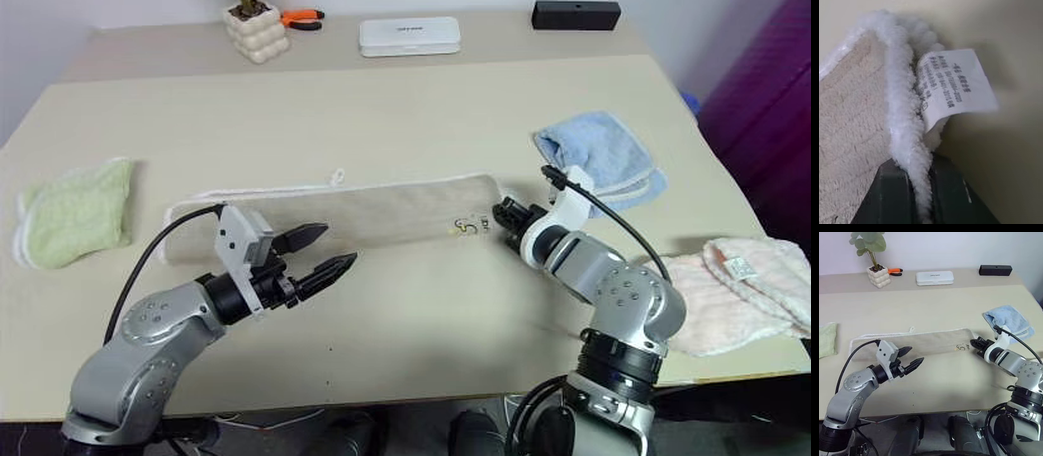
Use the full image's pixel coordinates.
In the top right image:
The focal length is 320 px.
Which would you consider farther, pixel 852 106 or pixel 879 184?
pixel 852 106

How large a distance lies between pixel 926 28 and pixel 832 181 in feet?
0.20

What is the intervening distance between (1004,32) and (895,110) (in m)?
0.04

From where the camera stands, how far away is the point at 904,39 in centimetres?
10.5

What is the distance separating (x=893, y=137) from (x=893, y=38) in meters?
0.04

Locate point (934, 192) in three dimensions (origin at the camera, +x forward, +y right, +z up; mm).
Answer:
(71, 1, -18)

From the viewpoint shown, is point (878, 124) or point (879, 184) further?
point (878, 124)

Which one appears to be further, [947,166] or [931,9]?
[931,9]

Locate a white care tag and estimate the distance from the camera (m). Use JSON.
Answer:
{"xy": [954, 82], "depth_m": 0.086}

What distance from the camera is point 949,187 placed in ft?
0.23

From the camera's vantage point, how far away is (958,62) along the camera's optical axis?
0.304 feet

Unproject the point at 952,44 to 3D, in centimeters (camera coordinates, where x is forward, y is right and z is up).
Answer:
(10.9, 0.7, 2.2)

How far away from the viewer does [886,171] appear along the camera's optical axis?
0.07 m

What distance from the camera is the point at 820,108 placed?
0.397 ft

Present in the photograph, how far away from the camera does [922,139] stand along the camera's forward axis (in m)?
0.08

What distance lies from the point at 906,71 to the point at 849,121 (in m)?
0.03

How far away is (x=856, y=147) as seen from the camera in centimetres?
10.4

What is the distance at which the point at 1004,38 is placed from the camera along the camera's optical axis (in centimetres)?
10.1
